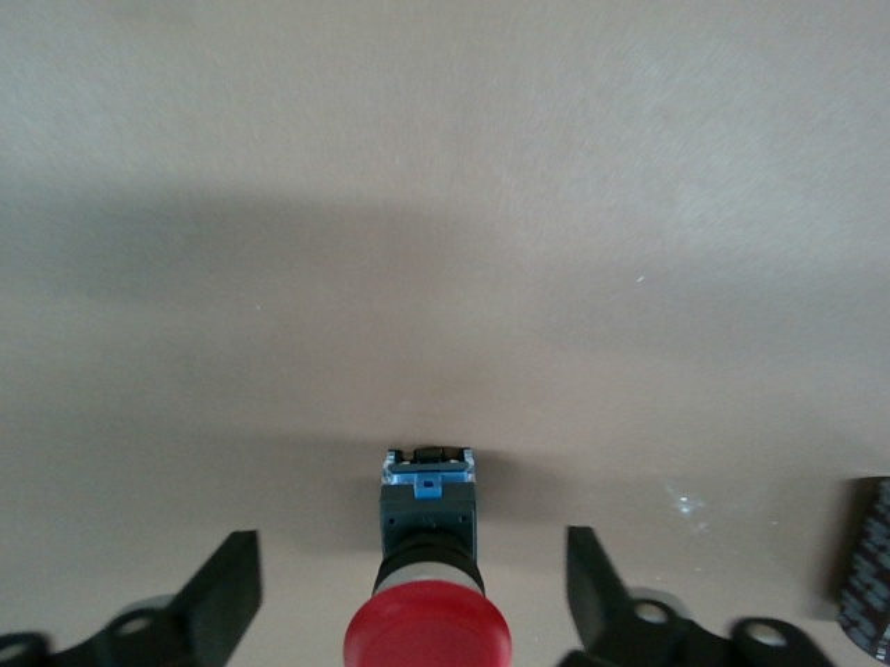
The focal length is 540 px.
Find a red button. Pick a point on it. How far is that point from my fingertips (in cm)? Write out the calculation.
Where the fingertips would meet: at (415, 543), depth ≈ 16.4 cm
Red button: at (422, 624), depth ≈ 12.7 cm
Forward = object depth − fingertip depth = 12.7 − 16.4 = -3.7 cm
Right of the fingertips ≈ 0.4 cm
Down from the fingertips ≈ 0.5 cm
Straight-line distance = √(forward² + right² + down²) = √((-3.7)² + 0.4² + 0.5²) = 3.8 cm
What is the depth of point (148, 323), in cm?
17.4
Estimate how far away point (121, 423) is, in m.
0.182
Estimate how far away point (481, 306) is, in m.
0.176
